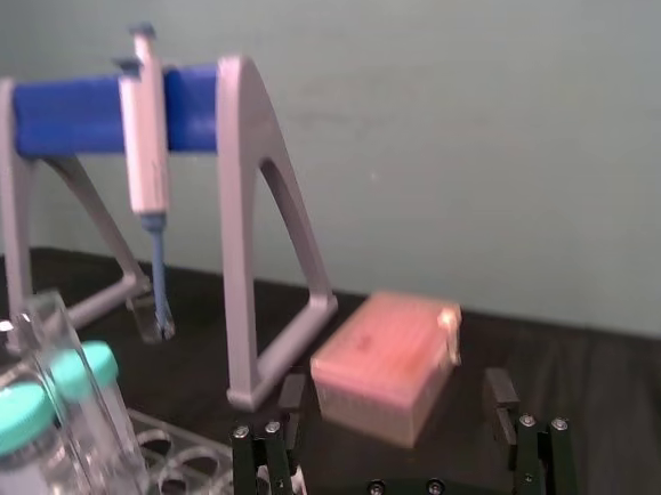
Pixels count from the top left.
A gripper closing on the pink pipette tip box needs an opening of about 0.096 m.
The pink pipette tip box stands 0.055 m high.
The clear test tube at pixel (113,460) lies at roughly 0.243 m from the camera.
